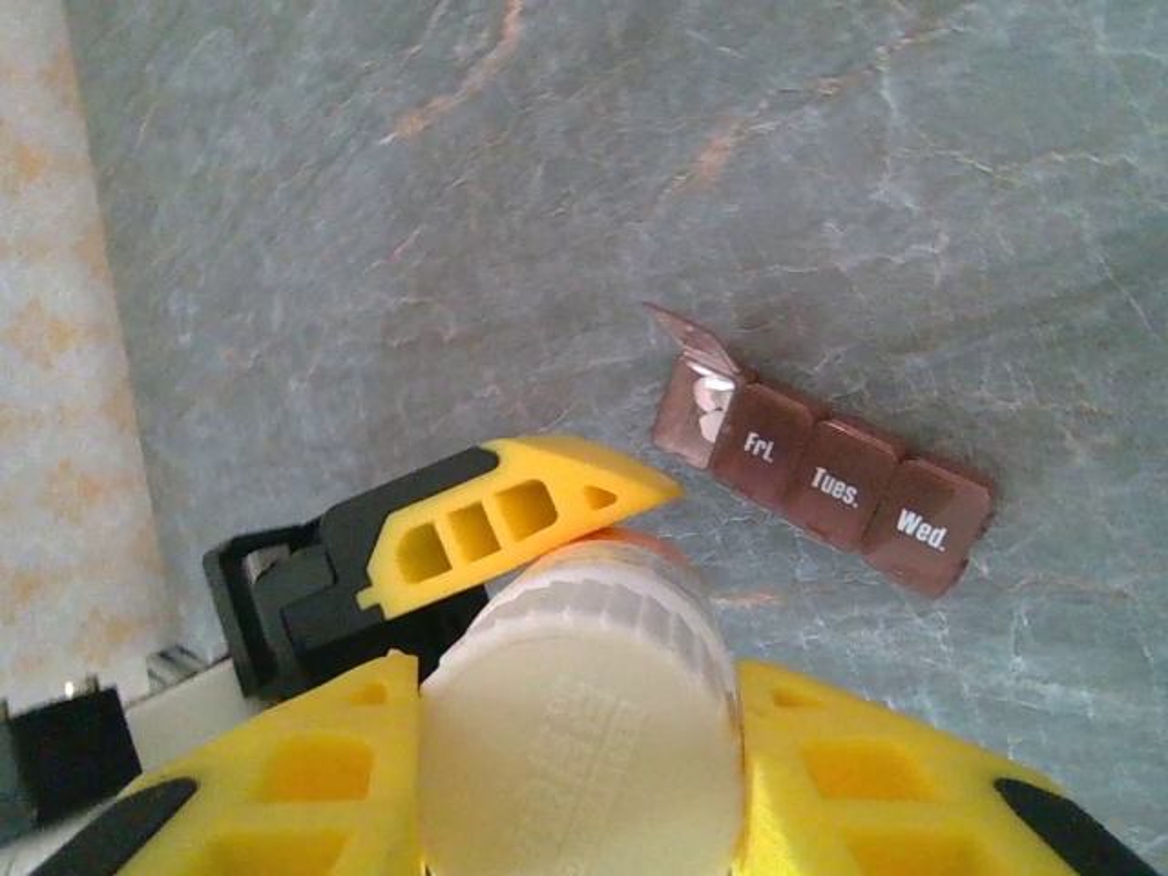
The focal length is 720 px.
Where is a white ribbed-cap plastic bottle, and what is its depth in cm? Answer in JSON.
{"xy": [581, 725], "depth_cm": 7.3}
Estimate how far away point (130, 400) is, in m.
0.669
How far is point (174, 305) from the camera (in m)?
0.524
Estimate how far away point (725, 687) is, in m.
0.076
